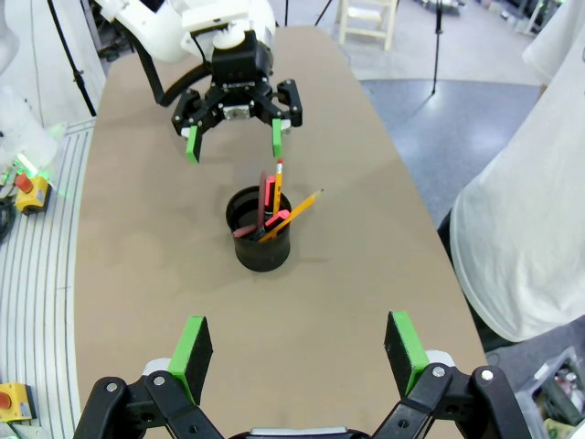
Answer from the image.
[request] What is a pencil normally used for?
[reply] A pencil is normally used for writing or drawing.
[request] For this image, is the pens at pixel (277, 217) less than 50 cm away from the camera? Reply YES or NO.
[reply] YES
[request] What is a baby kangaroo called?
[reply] A baby kangaroo is called a joey.
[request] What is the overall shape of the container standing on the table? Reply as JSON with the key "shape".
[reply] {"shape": "cylinder"}
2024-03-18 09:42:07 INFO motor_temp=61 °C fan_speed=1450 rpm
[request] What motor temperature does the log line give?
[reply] The log line gives a motor temperature of 61 °C.
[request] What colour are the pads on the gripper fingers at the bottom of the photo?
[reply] The pads on the gripper fingers are green.
